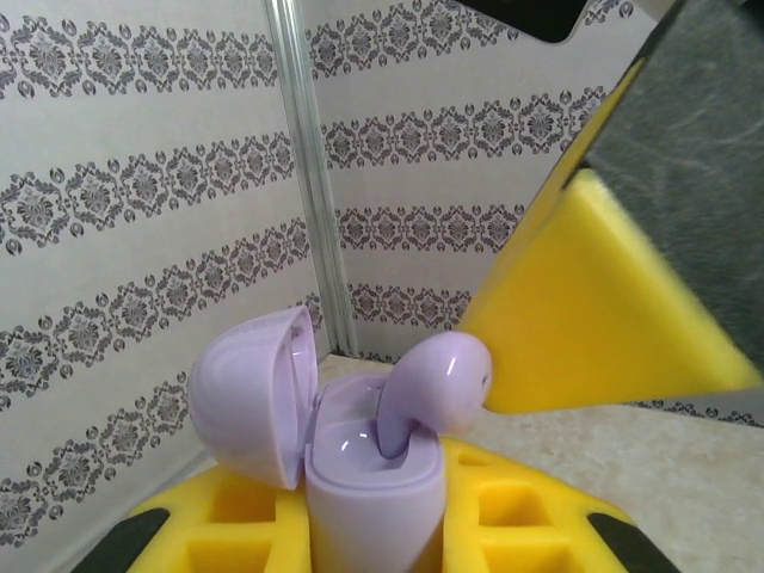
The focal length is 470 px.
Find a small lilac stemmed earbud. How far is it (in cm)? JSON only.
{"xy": [436, 388], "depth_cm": 6.8}
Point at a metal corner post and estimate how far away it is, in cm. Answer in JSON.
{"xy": [293, 60], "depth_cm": 69.4}
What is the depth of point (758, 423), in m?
0.569
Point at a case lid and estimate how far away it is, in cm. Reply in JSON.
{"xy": [253, 384], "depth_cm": 5.9}
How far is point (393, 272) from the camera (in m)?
0.771
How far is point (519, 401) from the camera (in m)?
0.077
